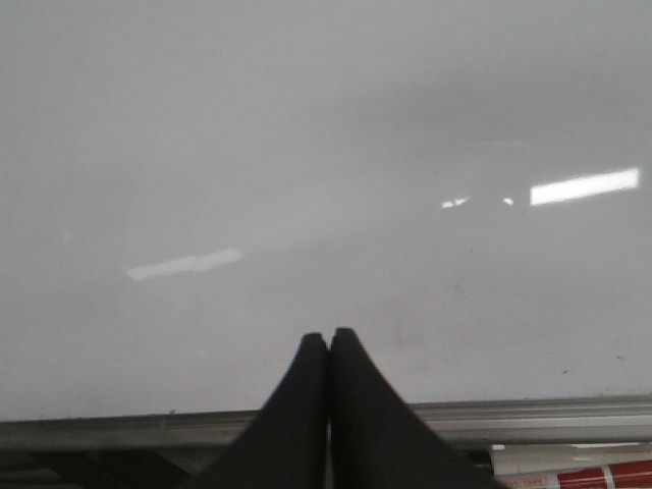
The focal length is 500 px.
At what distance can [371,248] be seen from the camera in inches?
9.26

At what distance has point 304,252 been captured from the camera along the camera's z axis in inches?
9.72

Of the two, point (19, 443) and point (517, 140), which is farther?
point (19, 443)

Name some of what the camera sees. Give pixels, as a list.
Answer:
- red-labelled marker (581, 477)

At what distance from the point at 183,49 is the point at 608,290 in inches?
8.85

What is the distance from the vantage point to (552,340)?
0.22m

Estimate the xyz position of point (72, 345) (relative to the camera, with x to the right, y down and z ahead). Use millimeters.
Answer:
(-158, 69, 308)

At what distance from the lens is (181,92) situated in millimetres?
256

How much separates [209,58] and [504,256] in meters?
0.17

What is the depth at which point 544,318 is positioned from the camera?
0.706 feet

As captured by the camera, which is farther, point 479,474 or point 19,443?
point 19,443

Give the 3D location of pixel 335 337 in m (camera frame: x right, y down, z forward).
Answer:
(0.001, 0.023, 0.110)

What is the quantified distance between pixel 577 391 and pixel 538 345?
0.03m

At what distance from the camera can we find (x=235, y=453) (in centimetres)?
6.9

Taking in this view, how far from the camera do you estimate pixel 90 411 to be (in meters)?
0.31

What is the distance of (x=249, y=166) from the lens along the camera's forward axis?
25.0 centimetres

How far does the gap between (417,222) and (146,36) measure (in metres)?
0.17

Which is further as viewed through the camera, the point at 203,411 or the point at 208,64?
the point at 203,411
